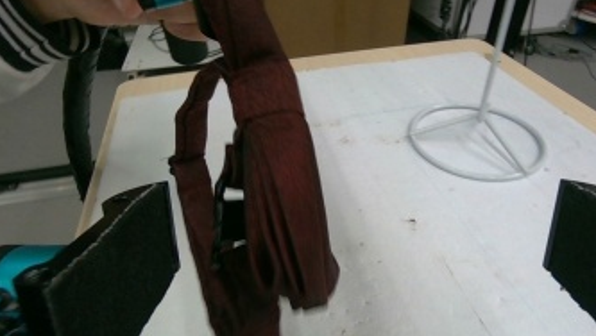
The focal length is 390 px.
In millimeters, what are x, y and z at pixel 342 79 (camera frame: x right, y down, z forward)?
(62, -120, 529)

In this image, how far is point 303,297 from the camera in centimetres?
10.3

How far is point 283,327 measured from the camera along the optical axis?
24.6 centimetres

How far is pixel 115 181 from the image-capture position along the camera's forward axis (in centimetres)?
37.8

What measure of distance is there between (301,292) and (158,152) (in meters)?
0.346

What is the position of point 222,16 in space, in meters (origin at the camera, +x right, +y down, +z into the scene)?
(-0.020, -0.042, 0.109)

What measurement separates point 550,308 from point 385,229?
124mm

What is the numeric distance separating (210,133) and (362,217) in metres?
0.209

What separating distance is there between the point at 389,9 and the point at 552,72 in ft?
3.503

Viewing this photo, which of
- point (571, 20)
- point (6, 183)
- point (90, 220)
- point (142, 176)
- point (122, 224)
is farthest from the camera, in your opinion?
point (571, 20)

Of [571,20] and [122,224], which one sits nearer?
[122,224]

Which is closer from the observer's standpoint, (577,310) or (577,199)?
(577,199)

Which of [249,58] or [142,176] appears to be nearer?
[249,58]

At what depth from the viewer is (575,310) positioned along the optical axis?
24.2 centimetres

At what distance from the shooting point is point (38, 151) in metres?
1.740

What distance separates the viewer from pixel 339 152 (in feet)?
1.295

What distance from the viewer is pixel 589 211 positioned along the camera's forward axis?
0.076 metres

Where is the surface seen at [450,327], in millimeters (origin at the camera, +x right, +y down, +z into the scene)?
(97, 102, 238)

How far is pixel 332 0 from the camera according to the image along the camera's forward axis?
157.4 cm

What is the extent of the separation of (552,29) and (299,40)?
151.2cm

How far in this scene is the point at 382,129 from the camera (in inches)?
16.74

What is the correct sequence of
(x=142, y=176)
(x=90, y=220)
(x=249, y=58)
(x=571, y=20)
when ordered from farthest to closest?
(x=571, y=20)
(x=142, y=176)
(x=90, y=220)
(x=249, y=58)

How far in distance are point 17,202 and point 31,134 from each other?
52.5 centimetres
